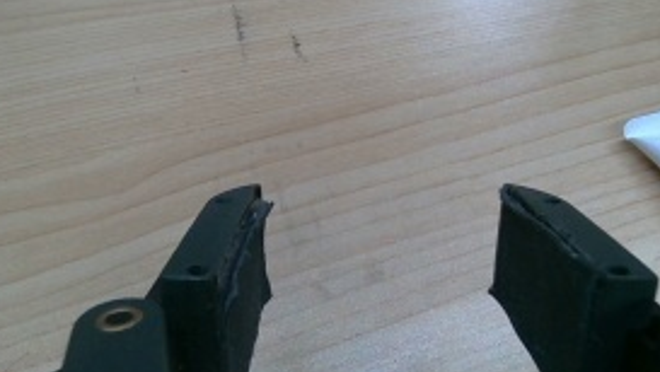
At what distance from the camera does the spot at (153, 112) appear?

Roughly 19.2 cm

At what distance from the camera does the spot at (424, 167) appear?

Roughly 17.6 cm

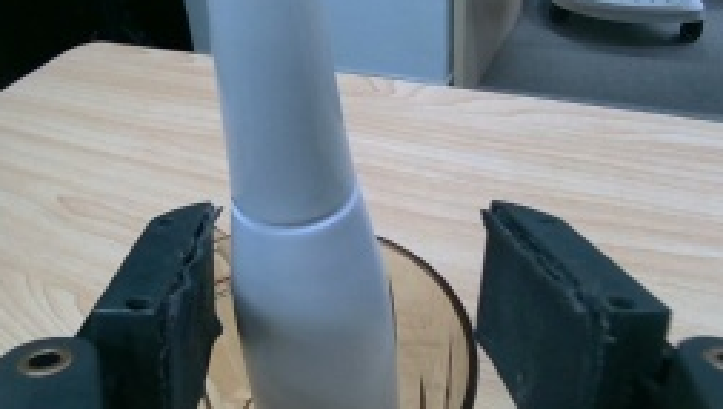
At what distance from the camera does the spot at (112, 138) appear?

Roughly 38.9 cm

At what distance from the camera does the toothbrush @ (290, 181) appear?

Roughly 7.1 cm

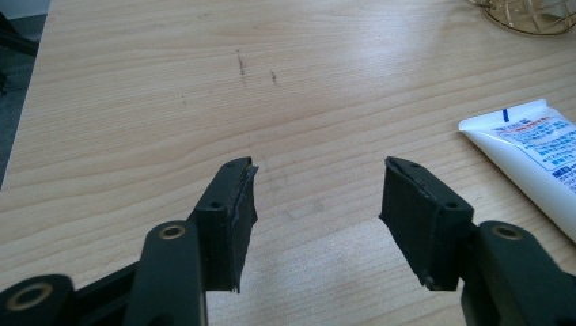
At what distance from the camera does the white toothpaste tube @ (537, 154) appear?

Roughly 14.6 cm

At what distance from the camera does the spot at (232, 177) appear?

Roughly 8.9 cm

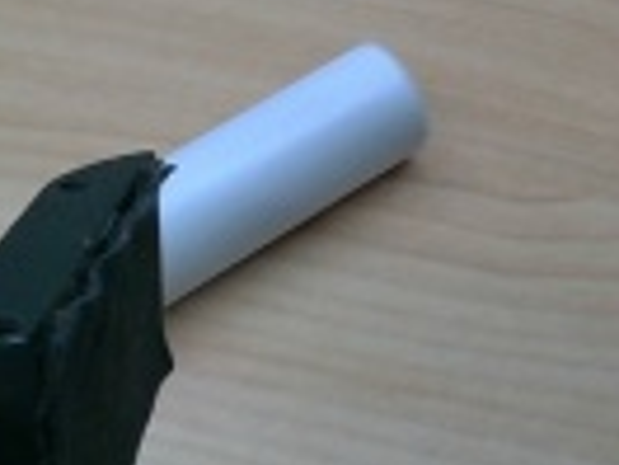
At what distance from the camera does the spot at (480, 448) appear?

Roughly 18.0 cm

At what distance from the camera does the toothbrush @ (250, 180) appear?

Roughly 19.6 cm

